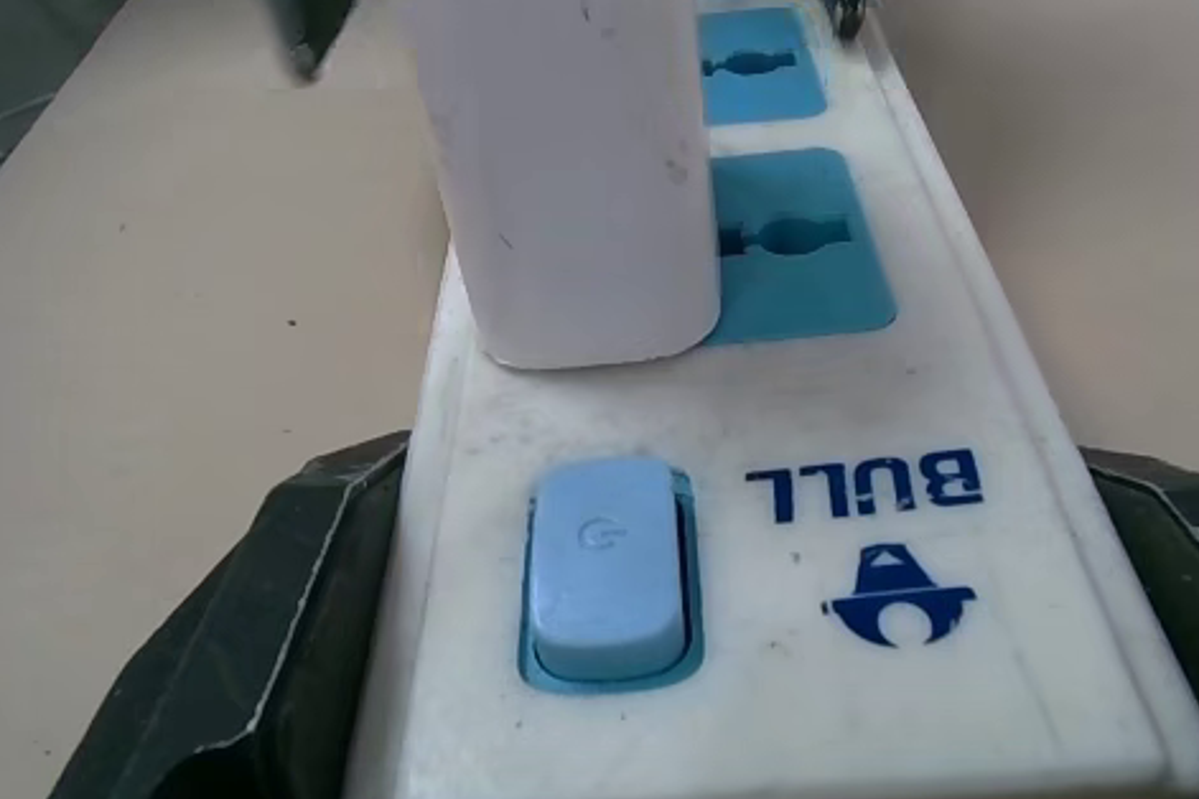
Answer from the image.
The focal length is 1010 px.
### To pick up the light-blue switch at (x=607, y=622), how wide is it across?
1.1 cm

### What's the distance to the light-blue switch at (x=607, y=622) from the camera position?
6.9 cm

